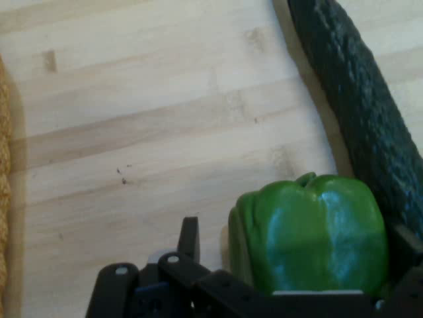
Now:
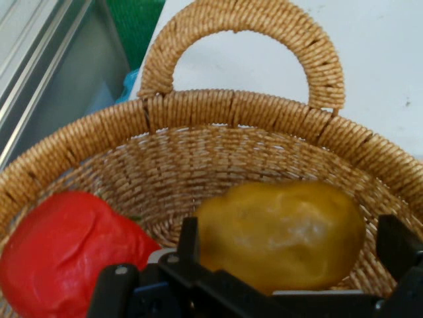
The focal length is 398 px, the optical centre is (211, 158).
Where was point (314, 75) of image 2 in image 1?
out of view
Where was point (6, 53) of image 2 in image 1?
out of view
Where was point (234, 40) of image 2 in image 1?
out of view
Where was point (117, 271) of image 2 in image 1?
on the gripper
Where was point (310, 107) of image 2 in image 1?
out of view
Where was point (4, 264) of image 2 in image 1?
out of view
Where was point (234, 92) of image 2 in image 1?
out of view
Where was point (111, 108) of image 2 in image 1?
out of view
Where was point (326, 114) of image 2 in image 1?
out of view
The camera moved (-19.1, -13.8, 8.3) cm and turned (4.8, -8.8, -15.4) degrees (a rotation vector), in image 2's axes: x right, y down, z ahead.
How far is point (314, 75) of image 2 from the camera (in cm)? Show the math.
Match in image 1: out of view, so can't triangulate
Estimated depth ≈ 19.6 cm
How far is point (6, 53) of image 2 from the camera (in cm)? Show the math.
Match in image 1: out of view, so can't triangulate
Estimated depth ≈ 39.9 cm
